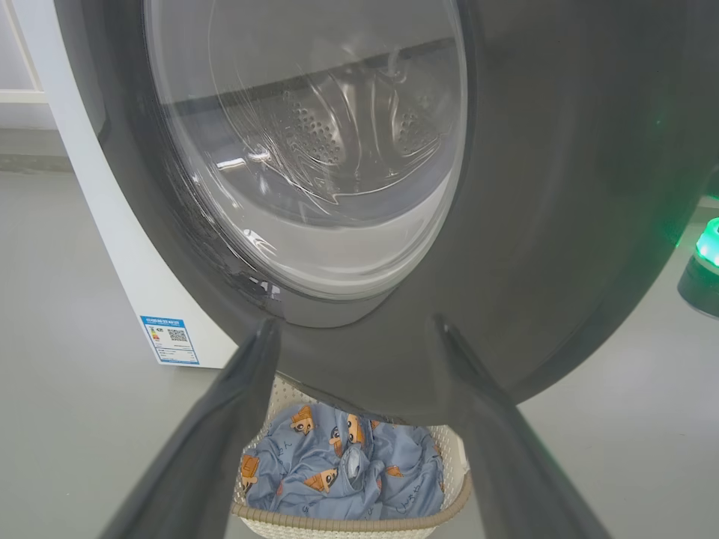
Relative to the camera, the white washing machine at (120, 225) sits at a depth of 44.8 cm.
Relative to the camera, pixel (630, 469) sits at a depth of 53.1 cm.
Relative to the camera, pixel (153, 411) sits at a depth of 57.7 cm.
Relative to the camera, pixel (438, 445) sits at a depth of 49.2 cm.
